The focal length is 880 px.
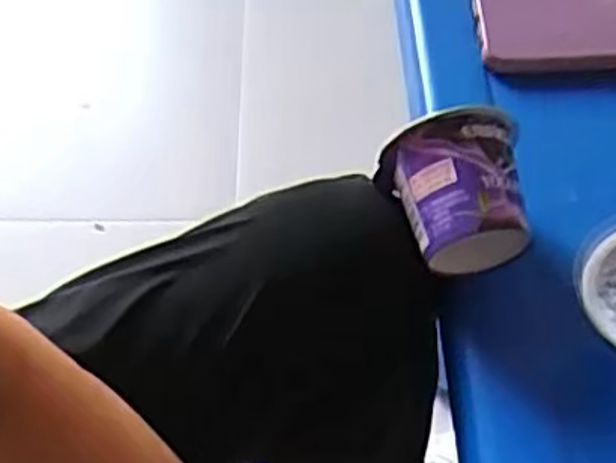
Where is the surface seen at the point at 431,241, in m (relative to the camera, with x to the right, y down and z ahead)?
(0.056, 0.004, 0.411)

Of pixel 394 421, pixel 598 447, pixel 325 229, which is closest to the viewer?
pixel 598 447

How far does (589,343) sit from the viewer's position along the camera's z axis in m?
0.411

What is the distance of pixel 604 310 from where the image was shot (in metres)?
0.383

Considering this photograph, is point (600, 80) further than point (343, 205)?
Yes

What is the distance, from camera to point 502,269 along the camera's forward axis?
1.424ft

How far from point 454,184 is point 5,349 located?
21.2cm

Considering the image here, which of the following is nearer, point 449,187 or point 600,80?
point 449,187

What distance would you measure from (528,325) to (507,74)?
174 millimetres

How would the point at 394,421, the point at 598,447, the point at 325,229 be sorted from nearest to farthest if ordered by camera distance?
1. the point at 598,447
2. the point at 325,229
3. the point at 394,421

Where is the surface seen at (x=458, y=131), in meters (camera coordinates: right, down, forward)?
(0.069, -0.047, 0.420)

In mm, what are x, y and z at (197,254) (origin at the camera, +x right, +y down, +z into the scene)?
(-54, 11, 423)

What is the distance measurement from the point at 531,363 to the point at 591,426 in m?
0.037

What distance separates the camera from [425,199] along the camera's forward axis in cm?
41.5

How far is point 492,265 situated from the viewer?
436 mm

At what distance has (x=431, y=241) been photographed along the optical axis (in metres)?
0.411

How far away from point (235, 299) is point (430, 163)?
112 mm

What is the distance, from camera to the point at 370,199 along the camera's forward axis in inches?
17.44

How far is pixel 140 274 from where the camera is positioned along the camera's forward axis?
43.2cm

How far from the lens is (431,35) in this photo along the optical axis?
66.9cm

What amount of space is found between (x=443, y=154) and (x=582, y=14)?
0.236 meters

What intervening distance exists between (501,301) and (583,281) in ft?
0.160

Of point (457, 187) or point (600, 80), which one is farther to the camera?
point (600, 80)
